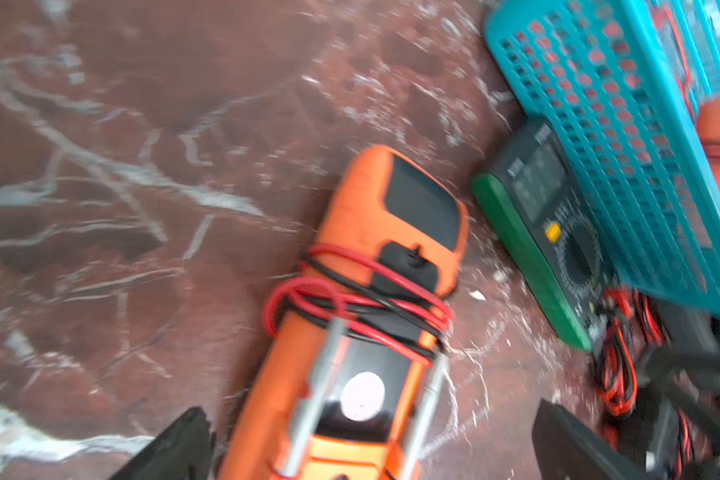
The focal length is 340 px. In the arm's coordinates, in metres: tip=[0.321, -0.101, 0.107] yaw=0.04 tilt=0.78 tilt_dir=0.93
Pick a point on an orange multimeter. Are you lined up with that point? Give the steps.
Orange multimeter: at (319, 467)
Where the gripper would land if lowered straight down: (315, 377)
Offset right in the image ≈ 0.007 m
Offset up in the image ≈ -0.036 m
Image right, in the arm's axes = (cos(yaw), sin(yaw)) = (cos(0.04), sin(0.04)) = (0.999, 0.040)
Image up, in the arm's axes = (-sin(yaw), cos(yaw)) = (-0.040, 0.999)
Move = offset right * image right + offset up * image up = 0.007 * (0.999, 0.040) + (-0.036) * (-0.040, 0.999) = (0.008, -0.036) m
Target = tip + move = (0.321, -0.101) + (0.008, -0.036) = (0.329, -0.137) m
Length of the move = sqrt(0.008^2 + (-0.036)^2) = 0.037 m
Lined up (within 0.02 m)? 0.037 >= 0.02, so no
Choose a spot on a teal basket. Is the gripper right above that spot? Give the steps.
Teal basket: at (571, 33)
Where the gripper would land if lowered straight down: (315, 377)
Offset right in the image ≈ 0.153 m
Offset up in the image ≈ 0.173 m
Image right, in the arm's axes = (cos(yaw), sin(yaw)) = (cos(0.04), sin(0.04)) = (0.999, 0.040)
Image up, in the arm's axes = (-sin(yaw), cos(yaw)) = (-0.040, 0.999)
Move = offset right * image right + offset up * image up = 0.153 * (0.999, 0.040) + 0.173 * (-0.040, 0.999) = (0.146, 0.179) m
Target = tip + move = (0.321, -0.101) + (0.146, 0.179) = (0.467, 0.078) m
Length of the move = sqrt(0.146^2 + 0.179^2) = 0.231 m
Lined up (within 0.02 m)? 0.231 >= 0.02, so no
